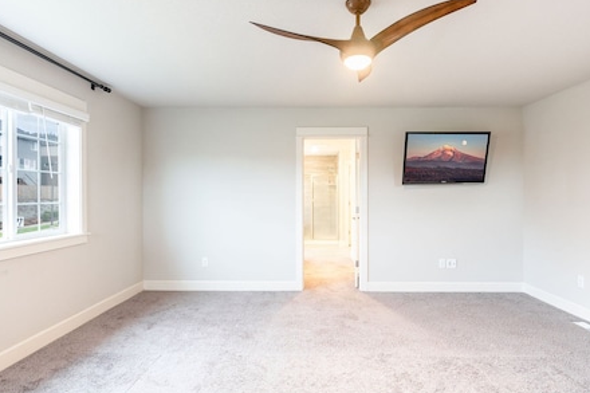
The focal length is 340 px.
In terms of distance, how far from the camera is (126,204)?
13.5ft

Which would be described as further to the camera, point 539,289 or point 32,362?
point 539,289

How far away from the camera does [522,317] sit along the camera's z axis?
334 centimetres

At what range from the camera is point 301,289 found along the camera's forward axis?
4.39 meters

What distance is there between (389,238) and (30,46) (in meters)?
4.06

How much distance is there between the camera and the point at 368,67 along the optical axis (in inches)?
88.3

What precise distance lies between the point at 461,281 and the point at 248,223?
2.88 metres

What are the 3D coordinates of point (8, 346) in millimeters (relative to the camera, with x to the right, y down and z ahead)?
(-2074, 1095, 2491)

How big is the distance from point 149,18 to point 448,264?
13.6ft

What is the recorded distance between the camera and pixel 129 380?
2271 millimetres

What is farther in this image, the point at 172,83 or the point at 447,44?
the point at 172,83

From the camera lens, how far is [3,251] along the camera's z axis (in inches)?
96.8

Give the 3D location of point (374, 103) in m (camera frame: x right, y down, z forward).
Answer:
(1.01, -1.15, 4.19)

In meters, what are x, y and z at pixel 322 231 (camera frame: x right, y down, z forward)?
(0.74, 0.93, 8.78)

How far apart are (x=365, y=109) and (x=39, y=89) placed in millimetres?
3383

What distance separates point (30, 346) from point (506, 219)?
16.9ft

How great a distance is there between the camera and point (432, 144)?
4.14 m

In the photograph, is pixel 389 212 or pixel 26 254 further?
pixel 389 212

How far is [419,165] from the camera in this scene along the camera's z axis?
4.20 metres

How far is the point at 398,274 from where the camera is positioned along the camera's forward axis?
4326mm

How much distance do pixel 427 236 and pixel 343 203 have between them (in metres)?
3.96

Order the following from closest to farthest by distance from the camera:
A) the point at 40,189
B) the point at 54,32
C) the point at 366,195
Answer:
1. the point at 54,32
2. the point at 40,189
3. the point at 366,195

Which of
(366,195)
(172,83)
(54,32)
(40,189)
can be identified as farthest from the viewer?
(366,195)
